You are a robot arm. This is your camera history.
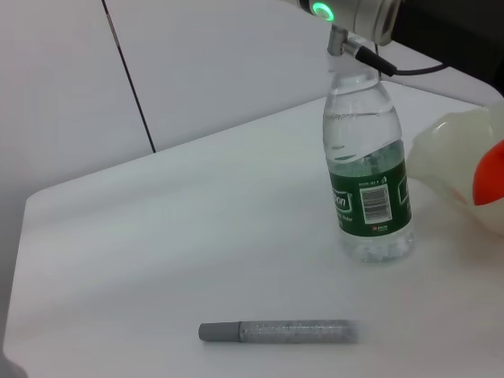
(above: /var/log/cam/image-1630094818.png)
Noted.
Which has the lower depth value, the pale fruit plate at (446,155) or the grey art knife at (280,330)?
The grey art knife
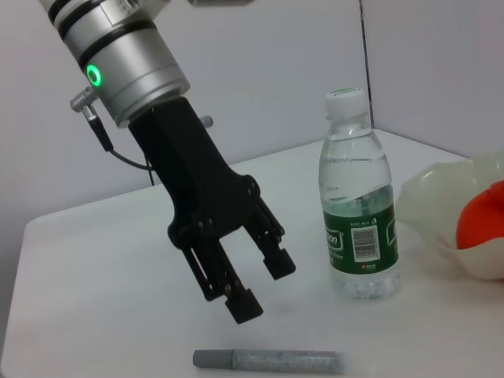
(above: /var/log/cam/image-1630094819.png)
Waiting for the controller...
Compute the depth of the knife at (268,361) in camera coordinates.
400 mm
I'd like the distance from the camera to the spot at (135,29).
347 mm
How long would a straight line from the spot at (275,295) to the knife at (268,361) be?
108 mm
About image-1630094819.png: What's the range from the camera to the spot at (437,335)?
411 mm
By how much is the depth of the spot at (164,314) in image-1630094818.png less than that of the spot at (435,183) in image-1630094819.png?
114 mm
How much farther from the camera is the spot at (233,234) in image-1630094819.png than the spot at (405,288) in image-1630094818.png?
238 mm
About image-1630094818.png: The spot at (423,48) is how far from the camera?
324 mm
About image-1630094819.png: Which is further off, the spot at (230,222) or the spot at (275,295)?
The spot at (275,295)
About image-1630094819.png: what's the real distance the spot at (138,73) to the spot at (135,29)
29 mm
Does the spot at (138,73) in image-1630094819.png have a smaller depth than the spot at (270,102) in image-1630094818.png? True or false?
True
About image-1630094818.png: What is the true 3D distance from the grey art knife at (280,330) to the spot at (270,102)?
564 mm
